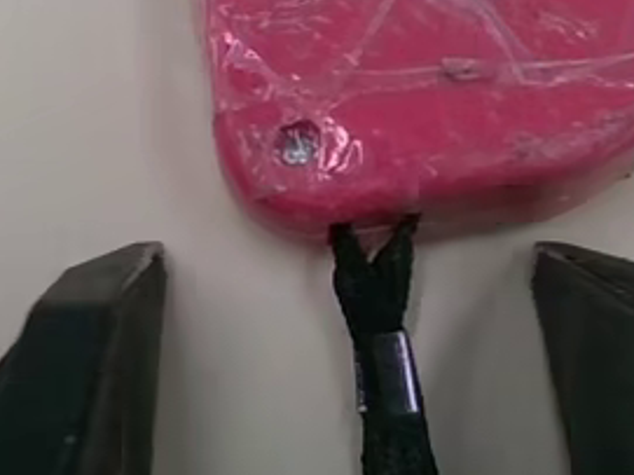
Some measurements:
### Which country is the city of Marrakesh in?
Morocco

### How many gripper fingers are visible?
Two gripper fingers are visible.

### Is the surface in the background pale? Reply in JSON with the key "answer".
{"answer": "yes"}

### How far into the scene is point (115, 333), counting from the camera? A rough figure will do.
86 mm

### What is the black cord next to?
The black cord is next to the lower edge of the pinkish-red object.

